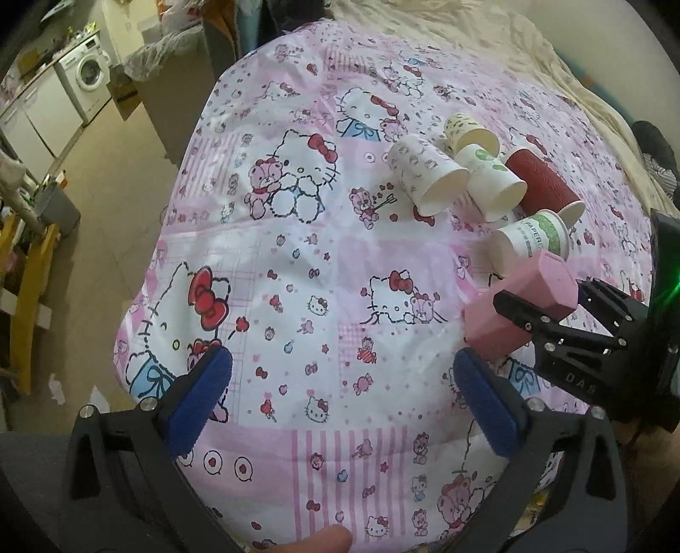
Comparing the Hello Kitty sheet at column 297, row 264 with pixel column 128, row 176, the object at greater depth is pixel column 128, row 176.
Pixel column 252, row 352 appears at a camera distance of 17.7 cm.
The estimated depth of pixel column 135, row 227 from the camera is 80.8 cm.
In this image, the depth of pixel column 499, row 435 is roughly 6.0 cm.
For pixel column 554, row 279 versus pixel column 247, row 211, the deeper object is pixel column 247, row 211.
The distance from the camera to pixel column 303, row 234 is 23.3 cm.
